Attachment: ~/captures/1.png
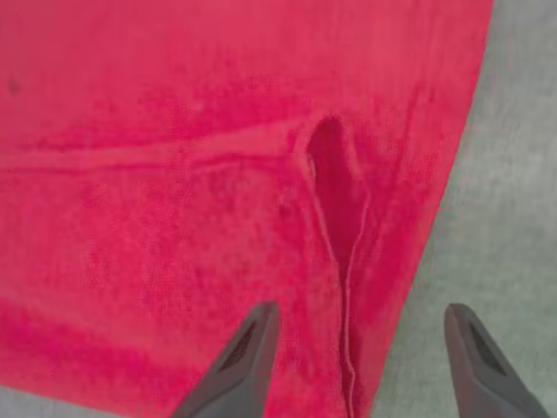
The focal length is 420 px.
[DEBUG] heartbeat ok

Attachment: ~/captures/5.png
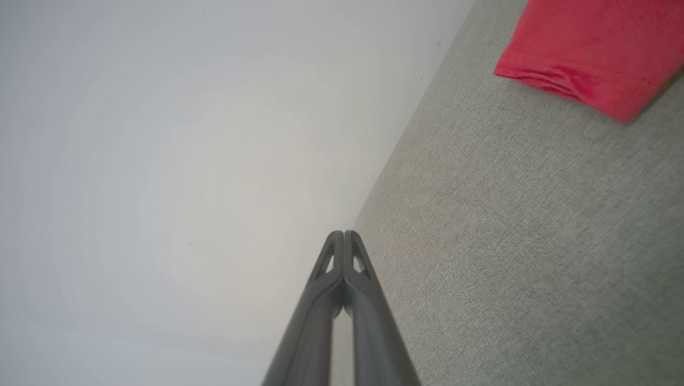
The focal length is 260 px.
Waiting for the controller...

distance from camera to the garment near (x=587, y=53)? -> 13.2 cm
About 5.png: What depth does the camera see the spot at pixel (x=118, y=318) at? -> 67.8 cm
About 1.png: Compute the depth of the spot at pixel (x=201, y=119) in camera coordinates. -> 15.1 cm
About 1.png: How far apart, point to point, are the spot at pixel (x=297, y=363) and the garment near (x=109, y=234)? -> 7.9 cm
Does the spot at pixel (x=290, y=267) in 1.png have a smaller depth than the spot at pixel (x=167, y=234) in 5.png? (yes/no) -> yes
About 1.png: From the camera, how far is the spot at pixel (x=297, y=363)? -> 14.0 cm
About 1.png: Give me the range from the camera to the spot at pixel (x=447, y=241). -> 12.9 cm
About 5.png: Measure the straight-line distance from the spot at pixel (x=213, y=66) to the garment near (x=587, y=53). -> 47.6 cm
